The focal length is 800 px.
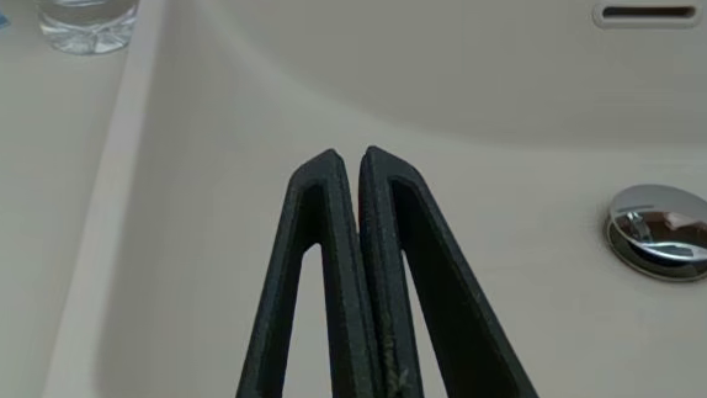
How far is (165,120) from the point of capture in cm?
34.9

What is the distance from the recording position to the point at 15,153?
391mm

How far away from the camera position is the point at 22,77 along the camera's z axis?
441 mm

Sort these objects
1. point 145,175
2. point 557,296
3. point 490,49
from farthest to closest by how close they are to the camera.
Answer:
point 490,49, point 557,296, point 145,175

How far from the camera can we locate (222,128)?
43.5 centimetres

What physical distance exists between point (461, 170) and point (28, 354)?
29.0 centimetres

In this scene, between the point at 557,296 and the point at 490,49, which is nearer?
the point at 557,296

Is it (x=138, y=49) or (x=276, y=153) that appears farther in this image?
(x=276, y=153)

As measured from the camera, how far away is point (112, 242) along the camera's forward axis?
255 millimetres

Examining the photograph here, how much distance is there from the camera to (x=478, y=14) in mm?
488

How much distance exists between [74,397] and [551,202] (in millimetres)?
341

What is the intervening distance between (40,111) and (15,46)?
0.232 ft

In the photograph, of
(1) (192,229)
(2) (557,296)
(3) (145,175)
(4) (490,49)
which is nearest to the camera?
(3) (145,175)

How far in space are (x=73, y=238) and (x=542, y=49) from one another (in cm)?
30.4

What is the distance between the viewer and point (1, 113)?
1.359 ft

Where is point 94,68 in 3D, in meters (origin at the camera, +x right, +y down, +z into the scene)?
(-0.151, -0.075, 0.452)

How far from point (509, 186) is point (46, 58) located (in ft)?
0.95

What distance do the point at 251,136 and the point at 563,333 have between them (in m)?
0.20

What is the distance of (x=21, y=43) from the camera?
46.5 cm

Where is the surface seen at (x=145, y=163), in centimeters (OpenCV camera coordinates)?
(-8.1, -1.4, 30.4)

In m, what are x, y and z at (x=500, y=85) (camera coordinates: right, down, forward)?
(0.090, -0.070, 0.508)

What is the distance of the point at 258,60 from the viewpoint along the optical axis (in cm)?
48.3
